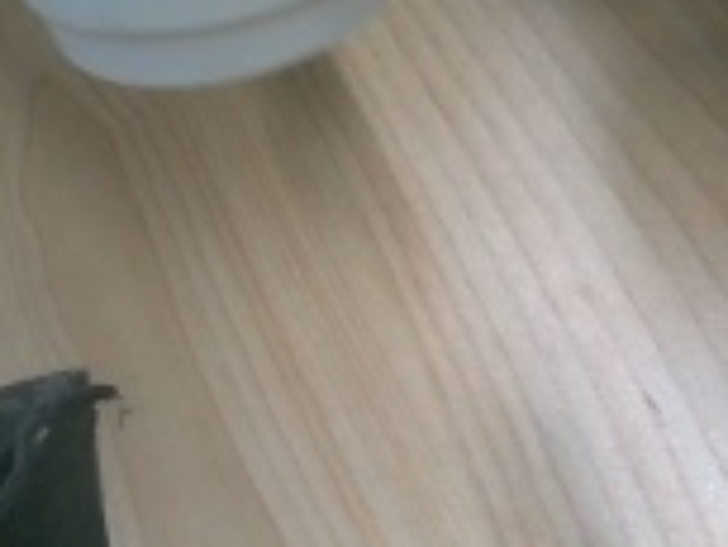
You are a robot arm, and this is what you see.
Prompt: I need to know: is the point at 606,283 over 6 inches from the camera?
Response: Yes

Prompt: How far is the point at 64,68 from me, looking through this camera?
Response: 24.0 centimeters

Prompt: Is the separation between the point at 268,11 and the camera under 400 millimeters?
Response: Yes

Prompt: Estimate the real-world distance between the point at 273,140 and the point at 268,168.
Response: 0.7 centimeters

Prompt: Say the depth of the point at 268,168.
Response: 21.7 centimeters

